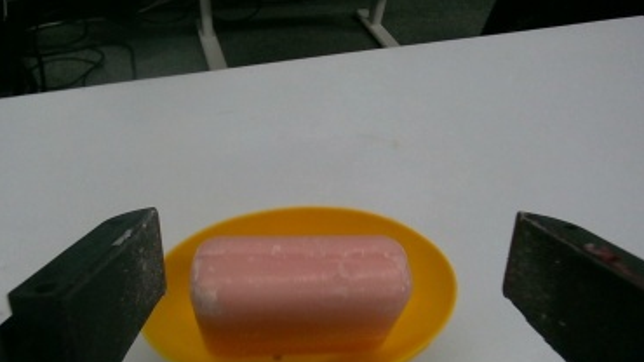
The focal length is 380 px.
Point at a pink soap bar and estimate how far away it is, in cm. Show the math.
Pixel: (296, 294)
Edge pixels: (192, 297), (410, 293)
Apparent size = √((410 − 192)² + (297 − 293)²) = 218 px
True size ≈ 7.4 cm
Distance = focal length × true size ÷ apparent size = 380 × 7.4 ÷ 218 = 12.9 cm
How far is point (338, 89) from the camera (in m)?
0.323
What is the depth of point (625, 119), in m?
0.332
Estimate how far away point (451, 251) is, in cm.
23.3
